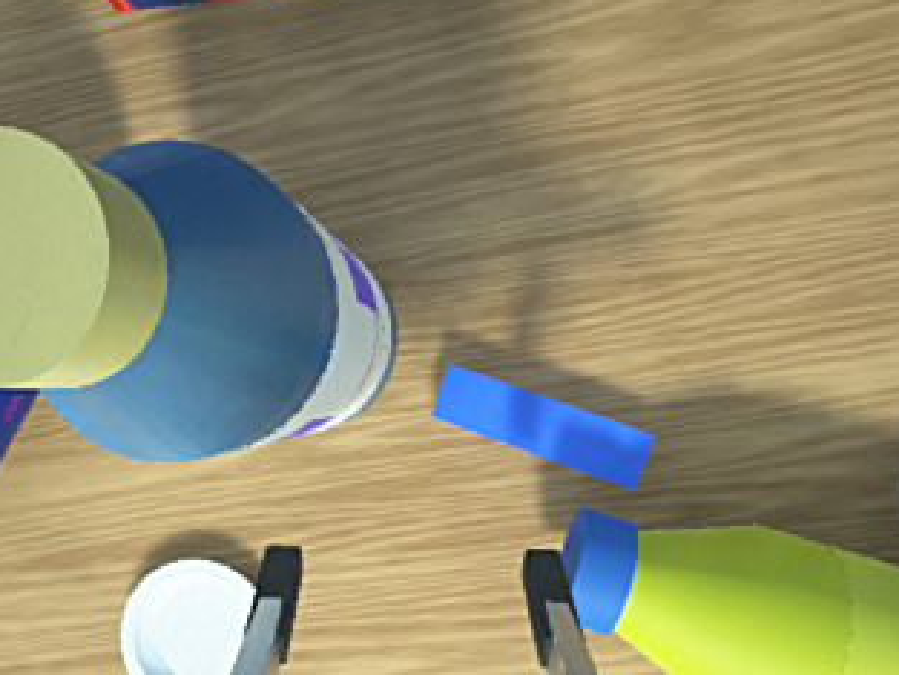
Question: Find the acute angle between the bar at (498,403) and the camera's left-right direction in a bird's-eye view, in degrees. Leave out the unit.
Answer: 19

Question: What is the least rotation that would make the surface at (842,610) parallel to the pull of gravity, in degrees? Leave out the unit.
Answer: 57

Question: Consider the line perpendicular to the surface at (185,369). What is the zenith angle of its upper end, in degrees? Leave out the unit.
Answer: 59

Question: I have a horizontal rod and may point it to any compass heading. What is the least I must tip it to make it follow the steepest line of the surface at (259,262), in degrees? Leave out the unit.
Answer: 59

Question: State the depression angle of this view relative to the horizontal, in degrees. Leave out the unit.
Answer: 84

